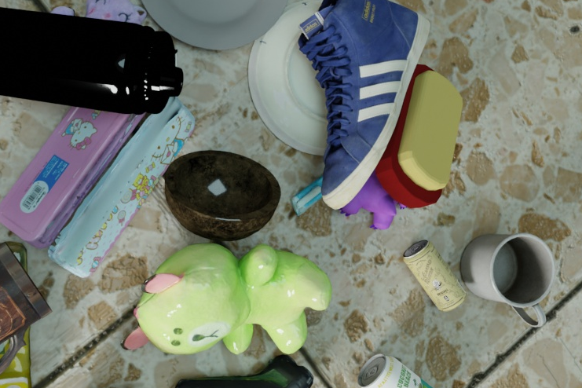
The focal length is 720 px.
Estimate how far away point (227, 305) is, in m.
0.70
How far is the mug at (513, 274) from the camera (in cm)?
84.6
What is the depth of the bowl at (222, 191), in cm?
76.0
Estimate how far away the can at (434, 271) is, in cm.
84.2
